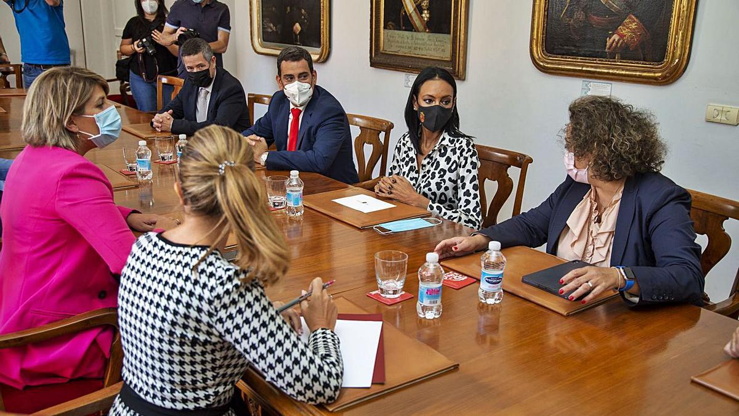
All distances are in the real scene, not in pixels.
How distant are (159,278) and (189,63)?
3.04 m

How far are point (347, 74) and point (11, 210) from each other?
3902mm

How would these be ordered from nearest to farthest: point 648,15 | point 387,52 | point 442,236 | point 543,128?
point 442,236, point 648,15, point 543,128, point 387,52

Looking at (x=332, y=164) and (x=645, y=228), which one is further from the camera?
(x=332, y=164)

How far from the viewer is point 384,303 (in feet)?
5.60

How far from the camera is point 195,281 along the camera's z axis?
1.22 meters

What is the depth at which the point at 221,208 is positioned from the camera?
4.21 ft

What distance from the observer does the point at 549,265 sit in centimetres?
198

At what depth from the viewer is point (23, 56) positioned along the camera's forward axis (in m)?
5.57

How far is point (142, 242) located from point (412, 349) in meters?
0.62

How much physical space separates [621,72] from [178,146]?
7.77ft

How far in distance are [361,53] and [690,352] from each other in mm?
4200

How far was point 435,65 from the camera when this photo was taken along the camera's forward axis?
4.62 meters

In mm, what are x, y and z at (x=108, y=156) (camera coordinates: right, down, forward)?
(-1317, -261, 3312)

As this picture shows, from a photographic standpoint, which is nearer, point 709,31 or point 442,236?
point 442,236

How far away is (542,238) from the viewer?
2309 mm

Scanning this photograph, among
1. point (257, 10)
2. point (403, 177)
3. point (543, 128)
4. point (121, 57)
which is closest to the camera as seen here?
point (403, 177)

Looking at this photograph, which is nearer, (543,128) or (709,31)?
(709,31)

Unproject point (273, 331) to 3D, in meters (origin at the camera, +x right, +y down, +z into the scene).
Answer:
(-0.18, 0.23, 1.24)

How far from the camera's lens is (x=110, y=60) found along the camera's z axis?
27.3 ft

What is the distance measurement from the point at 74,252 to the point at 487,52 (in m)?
3.12

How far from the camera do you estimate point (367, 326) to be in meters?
1.55

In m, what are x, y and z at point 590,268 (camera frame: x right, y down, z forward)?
(0.59, 0.16, 1.75)
